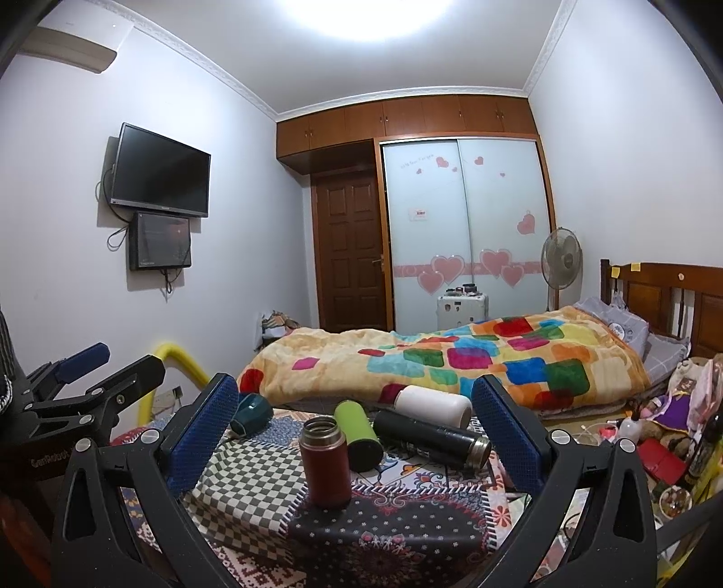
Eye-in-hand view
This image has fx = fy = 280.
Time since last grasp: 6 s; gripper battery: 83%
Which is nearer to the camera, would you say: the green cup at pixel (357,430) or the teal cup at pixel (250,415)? It's the green cup.
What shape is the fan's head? Round
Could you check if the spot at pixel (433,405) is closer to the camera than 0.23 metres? no
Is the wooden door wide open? No, the wooden door is closed.
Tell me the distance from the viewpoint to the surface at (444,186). It's roughly 2.20 metres from the lens.
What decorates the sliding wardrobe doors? They are decorated with pink hearts.
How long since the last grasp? 6 seconds
